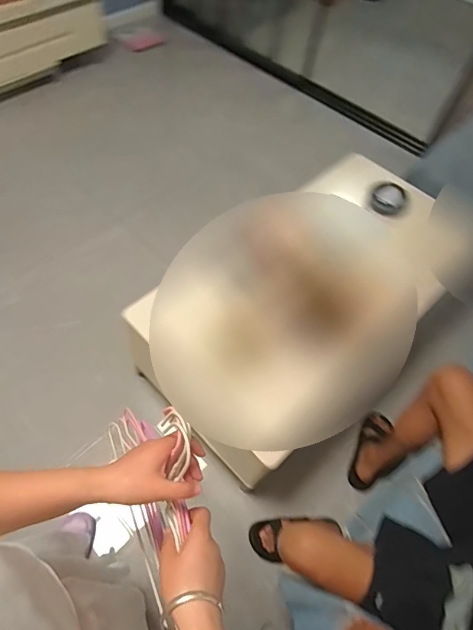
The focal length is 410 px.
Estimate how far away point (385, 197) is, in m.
1.508
